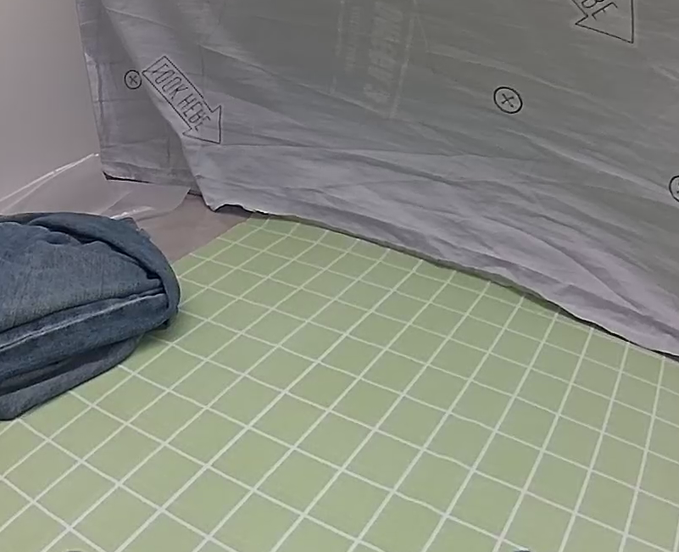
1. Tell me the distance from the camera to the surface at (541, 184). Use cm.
62
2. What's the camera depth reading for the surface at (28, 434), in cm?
40
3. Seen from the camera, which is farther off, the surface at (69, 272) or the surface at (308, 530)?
surface at (69, 272)
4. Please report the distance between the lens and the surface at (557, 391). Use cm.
48
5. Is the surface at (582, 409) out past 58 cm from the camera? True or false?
false
